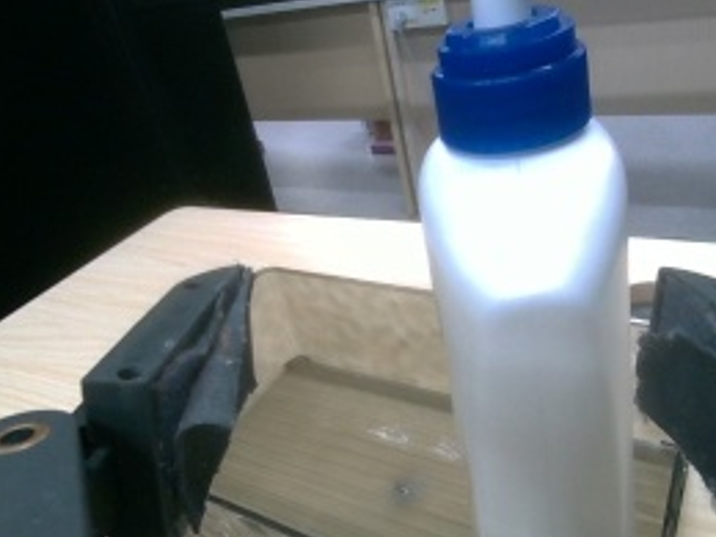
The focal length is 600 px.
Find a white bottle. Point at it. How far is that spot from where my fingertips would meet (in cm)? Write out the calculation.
Where the fingertips would meet: at (440, 296), depth ≈ 11.2 cm
White bottle: at (521, 183), depth ≈ 12.8 cm
Forward = object depth - fingertip depth = 12.8 - 11.2 = 1.6 cm
Right of the fingertips ≈ 1.9 cm
Down from the fingertips ≈ -2.3 cm
Total distance = √(forward² + right² + down²) = √(1.6² + 1.9² + (-2.3)²) = 3.4 cm
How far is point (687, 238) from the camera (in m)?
1.529
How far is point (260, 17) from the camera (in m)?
1.771
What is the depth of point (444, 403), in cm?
36.2
